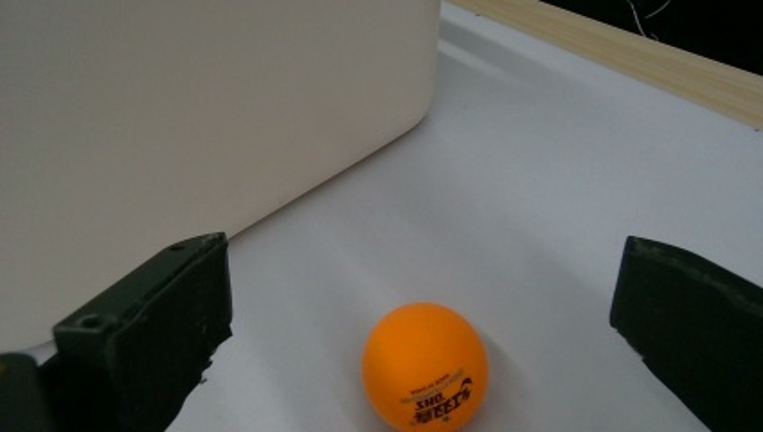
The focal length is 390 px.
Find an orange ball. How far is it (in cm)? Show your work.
Pixel: (425, 355)
Opposite edges: (362, 367), (486, 367)
Apparent span = 486 - 362 = 124 px
Real span ~ 3.7 cm
Depth = focal length * real span / apparent span = 390 * 3.7 / 124 = 11.6 cm
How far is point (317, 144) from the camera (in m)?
0.177
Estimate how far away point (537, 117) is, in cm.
22.9
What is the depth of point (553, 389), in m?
0.137
